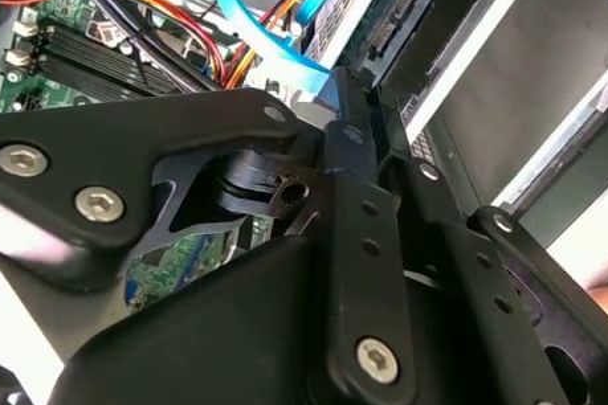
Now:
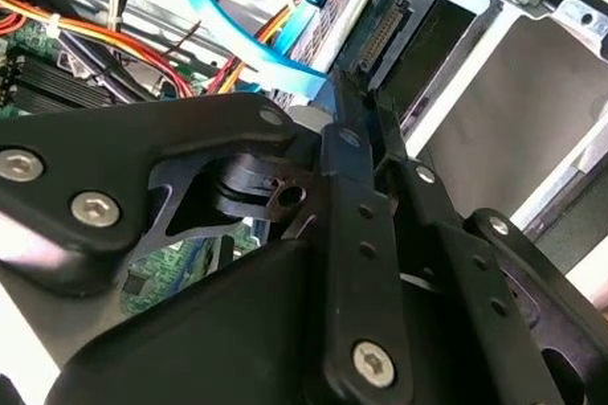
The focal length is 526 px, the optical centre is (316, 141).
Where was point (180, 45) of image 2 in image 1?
[204, 16]
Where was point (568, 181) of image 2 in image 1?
[586, 121]
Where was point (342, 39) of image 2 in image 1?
out of view
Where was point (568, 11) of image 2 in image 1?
out of view
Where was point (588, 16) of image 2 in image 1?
out of view
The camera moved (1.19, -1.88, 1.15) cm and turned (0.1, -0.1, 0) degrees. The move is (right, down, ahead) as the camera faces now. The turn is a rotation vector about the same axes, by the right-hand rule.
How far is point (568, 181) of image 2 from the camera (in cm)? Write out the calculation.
In image 1: (586, 121)
Lens distortion: small
Without the rotation = (586, 121) rotated by (-0.1, 0.1, 0) degrees = (587, 122)
Parallax in y = 122 - 181 = -59 px
Pixels from centre = 122 - 141 = -19 px
Depth = (focal length * move down - pixels from centre * move ahead) / parallax = (526 * (-1.88) - (-19) * 1.15) / (-59) = (-988.88 - (-21.85)) / (-59) = -967.03 / (-59) = 16.4 cm
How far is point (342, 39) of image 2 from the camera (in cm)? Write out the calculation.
In image 1: out of view, so can't triangulate
Depth by eye ≈ 16.1 cm
